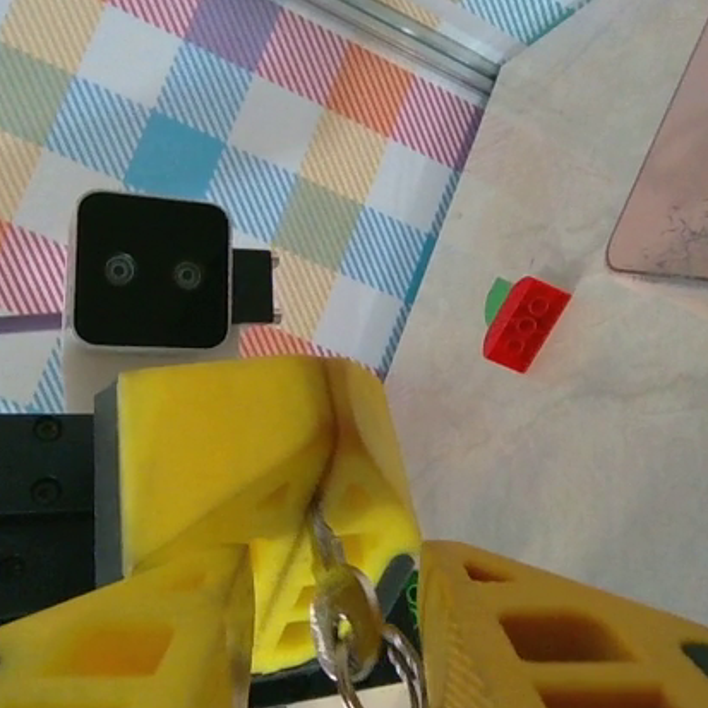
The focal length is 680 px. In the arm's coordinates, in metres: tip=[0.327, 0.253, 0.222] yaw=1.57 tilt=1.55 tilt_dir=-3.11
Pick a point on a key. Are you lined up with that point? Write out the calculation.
Key: pixel (336, 583)
Going straight down, the gripper lands at: (348, 583)
Error right in the picture ≈ -0.003 m
Error up in the picture ≈ 0.002 m
Picture right, in the arm's axes = (cos(yaw), sin(yaw)) = (cos(1.57), sin(1.57)) = (0.001, 1.000)
Picture up, in the arm's axes = (-sin(yaw), cos(yaw)) = (-1.000, 0.001)
Move = error right * picture right + error up * picture up = -0.003 * (0.001, 1.000) + 0.002 * (-1.000, 0.001) = (-0.002, -0.003) m
New position = tip + move = (0.327, 0.253) + (-0.002, -0.003) = (0.325, 0.250) m
Distance to move = sqrt((-0.002)^2 + (-0.003)^2) = 0.004 m
Lined up (within 0.02 m)? 0.004 < 0.02, so yes
